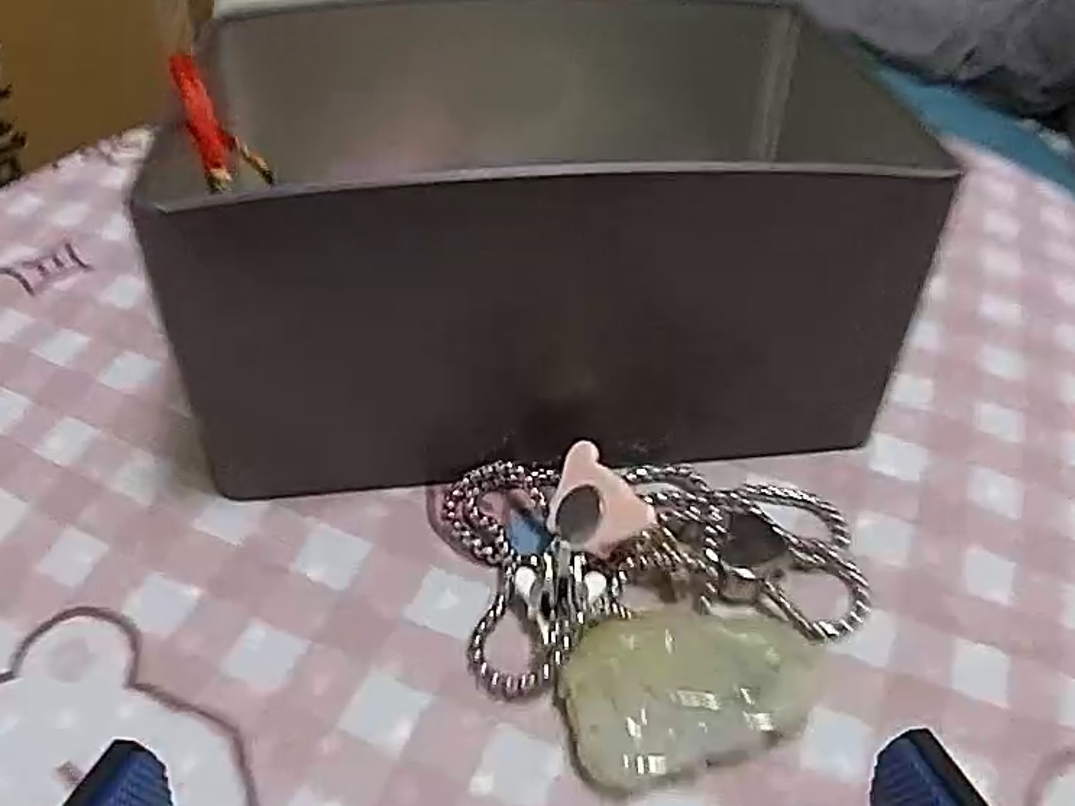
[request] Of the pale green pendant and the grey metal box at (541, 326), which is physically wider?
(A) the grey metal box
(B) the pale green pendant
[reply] A
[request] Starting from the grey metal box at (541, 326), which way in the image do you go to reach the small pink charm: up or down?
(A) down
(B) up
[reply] A
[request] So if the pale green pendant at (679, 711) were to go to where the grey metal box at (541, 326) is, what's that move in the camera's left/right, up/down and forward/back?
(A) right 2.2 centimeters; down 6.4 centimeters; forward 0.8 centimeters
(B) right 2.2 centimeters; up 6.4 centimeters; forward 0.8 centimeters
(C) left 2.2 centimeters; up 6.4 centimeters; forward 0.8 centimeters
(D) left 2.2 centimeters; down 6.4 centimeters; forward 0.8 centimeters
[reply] C
